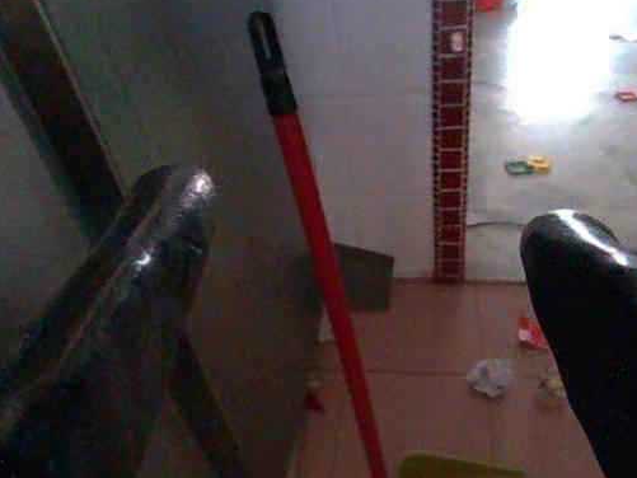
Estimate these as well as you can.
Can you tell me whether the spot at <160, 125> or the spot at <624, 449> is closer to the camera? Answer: spot at <624, 449>
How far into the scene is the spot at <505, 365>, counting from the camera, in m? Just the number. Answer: 1.008
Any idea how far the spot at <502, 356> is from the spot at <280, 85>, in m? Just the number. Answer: 0.861
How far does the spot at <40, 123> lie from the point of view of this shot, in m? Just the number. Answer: 0.380
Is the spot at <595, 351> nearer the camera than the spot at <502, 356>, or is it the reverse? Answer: spot at <595, 351>
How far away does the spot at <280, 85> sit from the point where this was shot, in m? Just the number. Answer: 0.352
